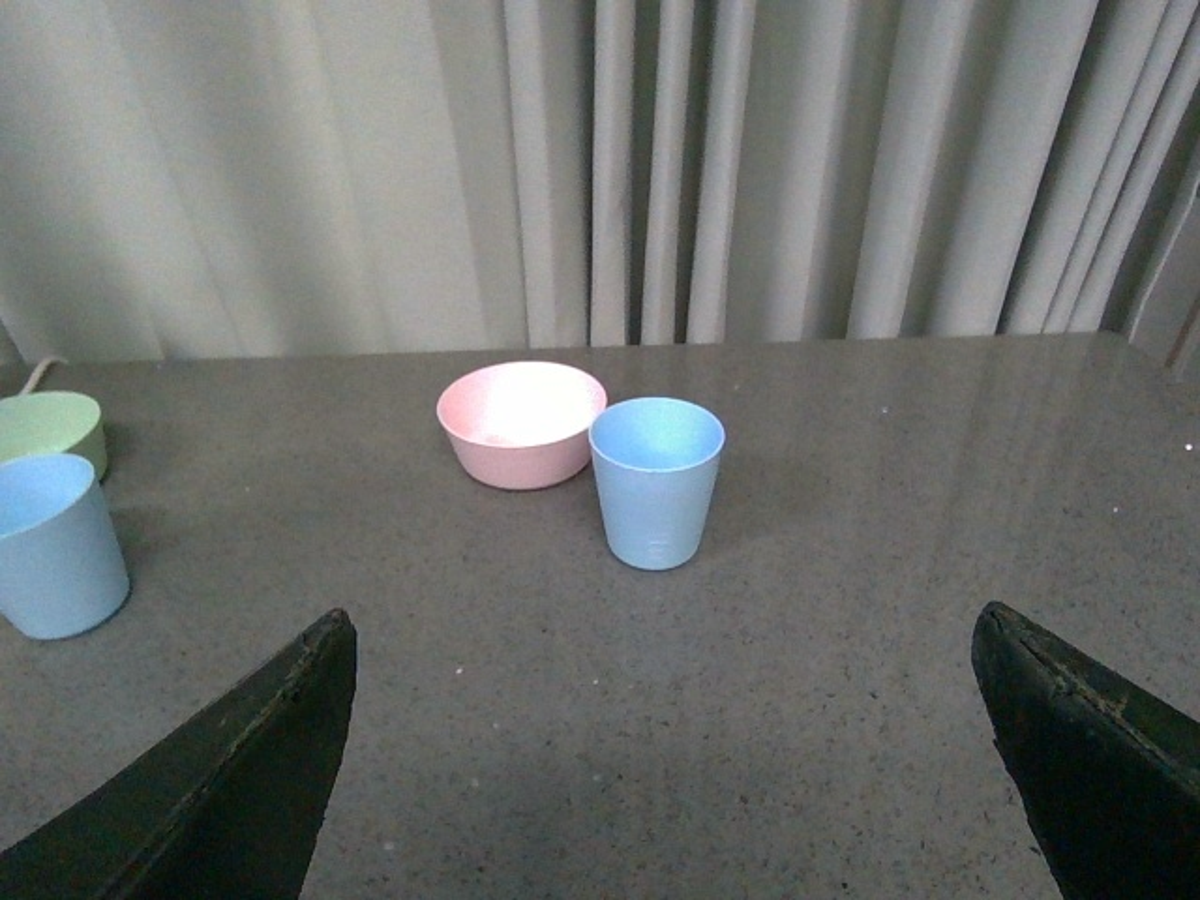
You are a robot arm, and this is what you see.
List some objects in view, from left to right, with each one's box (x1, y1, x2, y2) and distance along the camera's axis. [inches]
1. light blue cup: [0, 454, 129, 639], 15.1 in
2. white curtain: [0, 0, 1200, 362], 23.9 in
3. light green bowl: [0, 392, 107, 478], 21.9 in
4. pink bowl: [437, 360, 608, 489], 22.7 in
5. light blue cup: [589, 398, 726, 570], 18.1 in

